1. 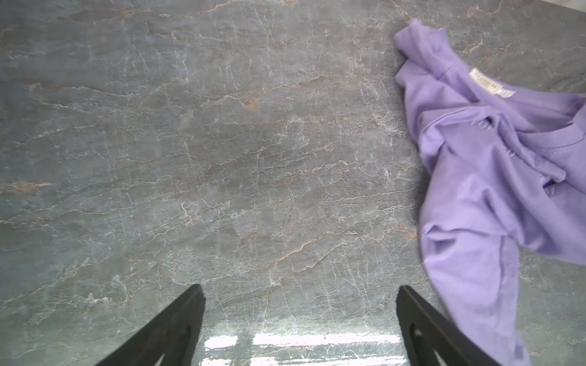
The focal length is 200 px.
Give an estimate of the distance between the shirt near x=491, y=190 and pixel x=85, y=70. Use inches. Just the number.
19.3
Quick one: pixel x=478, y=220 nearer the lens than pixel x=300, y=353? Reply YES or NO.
NO
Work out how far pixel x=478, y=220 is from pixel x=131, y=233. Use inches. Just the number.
15.4
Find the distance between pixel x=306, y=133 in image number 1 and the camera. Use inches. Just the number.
10.2
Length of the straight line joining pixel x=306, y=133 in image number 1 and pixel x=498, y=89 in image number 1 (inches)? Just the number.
11.3
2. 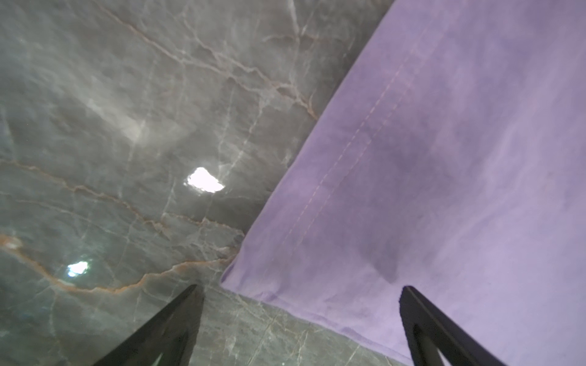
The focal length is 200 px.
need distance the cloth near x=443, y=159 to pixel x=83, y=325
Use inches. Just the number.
7.1
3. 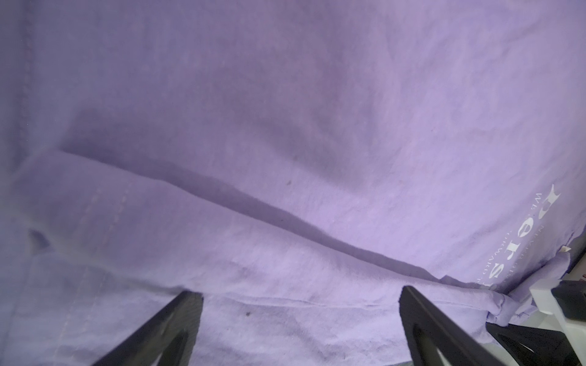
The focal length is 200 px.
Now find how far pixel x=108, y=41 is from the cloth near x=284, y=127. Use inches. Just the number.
2.5
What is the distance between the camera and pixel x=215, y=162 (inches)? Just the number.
3.5
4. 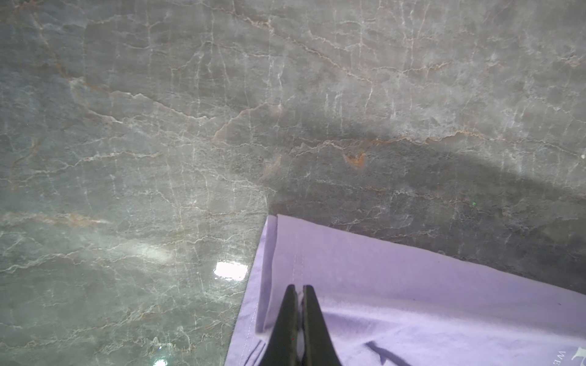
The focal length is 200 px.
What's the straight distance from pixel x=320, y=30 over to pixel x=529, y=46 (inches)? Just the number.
7.7
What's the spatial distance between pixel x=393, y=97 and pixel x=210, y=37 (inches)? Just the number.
6.3
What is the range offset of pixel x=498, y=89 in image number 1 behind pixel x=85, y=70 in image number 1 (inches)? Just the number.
2.6
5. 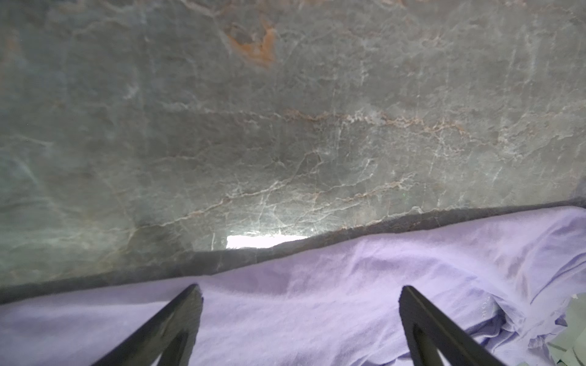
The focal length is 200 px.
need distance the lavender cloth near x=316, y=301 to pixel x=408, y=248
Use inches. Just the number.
2.9
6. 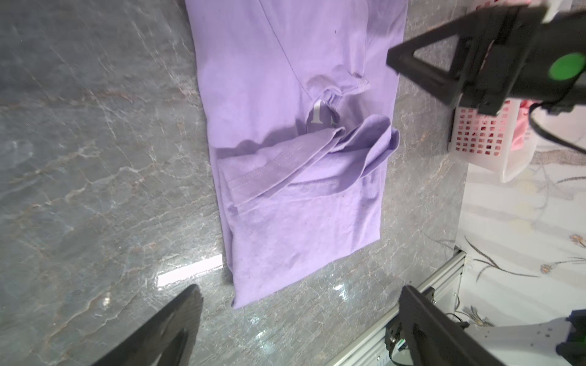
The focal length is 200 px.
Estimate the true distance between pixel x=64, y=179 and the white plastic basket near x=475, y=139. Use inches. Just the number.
23.2
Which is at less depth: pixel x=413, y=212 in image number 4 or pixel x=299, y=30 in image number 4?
pixel x=299, y=30 in image number 4
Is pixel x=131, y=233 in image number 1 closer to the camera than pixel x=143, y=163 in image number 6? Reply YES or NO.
NO
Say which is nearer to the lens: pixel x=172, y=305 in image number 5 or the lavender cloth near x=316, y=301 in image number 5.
pixel x=172, y=305 in image number 5
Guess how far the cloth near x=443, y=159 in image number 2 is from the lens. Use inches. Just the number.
3.6
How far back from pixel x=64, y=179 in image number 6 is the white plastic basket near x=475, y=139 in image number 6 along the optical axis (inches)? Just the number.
10.2
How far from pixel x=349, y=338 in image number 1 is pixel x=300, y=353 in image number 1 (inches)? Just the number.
2.2
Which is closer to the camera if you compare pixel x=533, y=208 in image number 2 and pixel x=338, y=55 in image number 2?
pixel x=338, y=55 in image number 2
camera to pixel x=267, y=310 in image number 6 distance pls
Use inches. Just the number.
10.9
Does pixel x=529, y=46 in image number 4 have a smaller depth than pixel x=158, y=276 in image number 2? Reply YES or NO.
NO
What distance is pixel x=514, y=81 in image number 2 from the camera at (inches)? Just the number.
3.3
